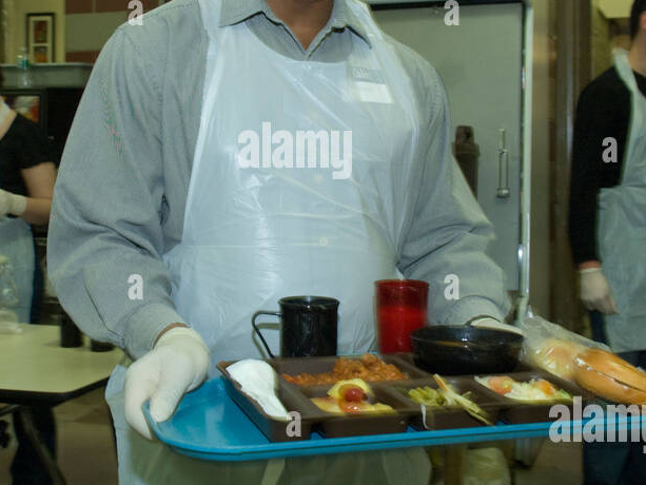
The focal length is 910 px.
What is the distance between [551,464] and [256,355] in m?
2.94

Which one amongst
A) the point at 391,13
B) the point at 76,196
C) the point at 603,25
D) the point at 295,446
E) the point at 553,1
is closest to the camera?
the point at 295,446

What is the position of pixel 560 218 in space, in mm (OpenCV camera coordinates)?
(1363, -140, 5306)

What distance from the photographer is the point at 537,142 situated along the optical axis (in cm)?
418

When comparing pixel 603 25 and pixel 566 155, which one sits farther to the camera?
pixel 603 25

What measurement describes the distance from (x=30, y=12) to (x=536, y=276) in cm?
687

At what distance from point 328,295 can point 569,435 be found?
45 cm

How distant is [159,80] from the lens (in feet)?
4.69

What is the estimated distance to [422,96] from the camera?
64.6 inches

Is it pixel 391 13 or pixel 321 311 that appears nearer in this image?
pixel 321 311

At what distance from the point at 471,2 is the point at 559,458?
6.70 ft

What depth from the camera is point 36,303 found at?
11.9 feet

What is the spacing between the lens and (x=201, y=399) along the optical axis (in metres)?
1.31

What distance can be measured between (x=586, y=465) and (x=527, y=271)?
2.57 feet

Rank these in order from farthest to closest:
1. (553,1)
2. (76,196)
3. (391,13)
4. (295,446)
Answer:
(553,1) → (391,13) → (76,196) → (295,446)

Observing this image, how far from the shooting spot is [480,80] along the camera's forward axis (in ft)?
12.2

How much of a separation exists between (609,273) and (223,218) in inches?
85.8

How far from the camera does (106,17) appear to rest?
539 centimetres

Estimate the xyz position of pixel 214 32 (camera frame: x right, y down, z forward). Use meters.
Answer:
(-0.18, -0.35, 1.49)

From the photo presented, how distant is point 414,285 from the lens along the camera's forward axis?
1491 millimetres

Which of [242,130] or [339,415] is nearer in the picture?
[339,415]

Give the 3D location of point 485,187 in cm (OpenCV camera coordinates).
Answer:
(66, -23, 376)

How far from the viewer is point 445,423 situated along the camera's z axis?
1.17 meters
